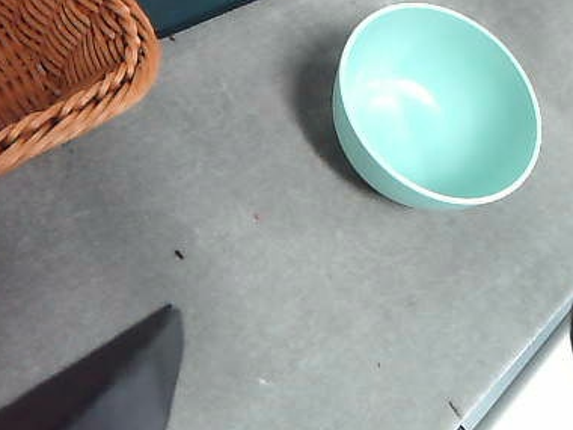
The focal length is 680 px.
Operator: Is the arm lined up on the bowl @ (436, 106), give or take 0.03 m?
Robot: No.
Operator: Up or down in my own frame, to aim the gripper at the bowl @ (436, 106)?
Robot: Down.
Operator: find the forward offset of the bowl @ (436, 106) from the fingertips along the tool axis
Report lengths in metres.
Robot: Approx. 0.303 m.
